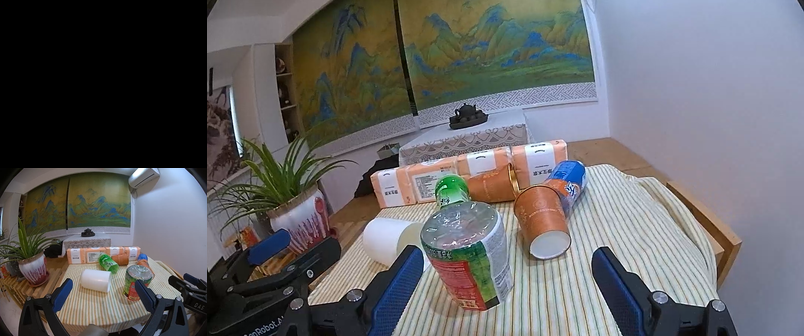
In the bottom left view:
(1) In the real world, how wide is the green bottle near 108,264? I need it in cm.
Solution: 5.6 centimetres
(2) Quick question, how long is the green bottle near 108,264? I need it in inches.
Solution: 4.8 inches
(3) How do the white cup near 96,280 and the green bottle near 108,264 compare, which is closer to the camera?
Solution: The white cup
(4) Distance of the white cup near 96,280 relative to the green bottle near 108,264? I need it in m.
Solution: 0.125 metres
